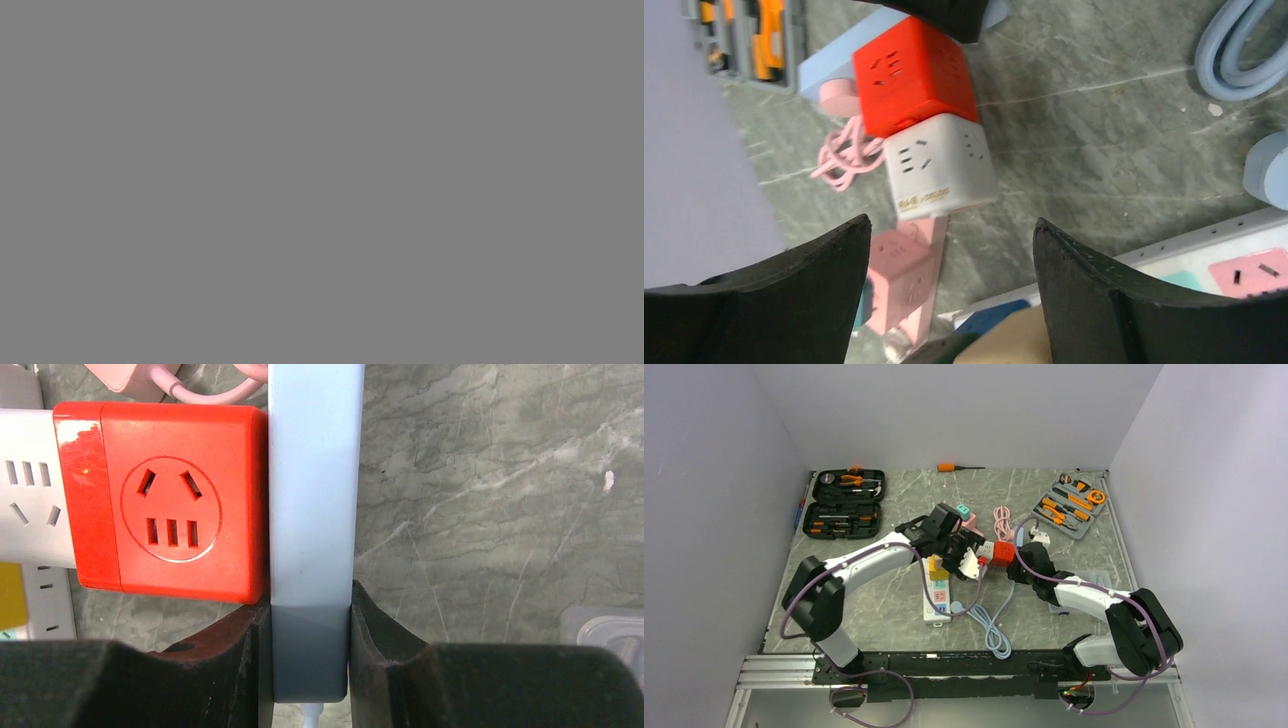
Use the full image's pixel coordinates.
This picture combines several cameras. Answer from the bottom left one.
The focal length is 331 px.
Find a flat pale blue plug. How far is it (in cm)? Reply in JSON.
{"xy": [311, 477], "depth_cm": 9.7}
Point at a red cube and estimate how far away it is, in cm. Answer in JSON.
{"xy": [182, 500], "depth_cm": 9.5}
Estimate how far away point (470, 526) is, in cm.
15.3
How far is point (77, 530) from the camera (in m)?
0.103
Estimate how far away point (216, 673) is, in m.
0.051
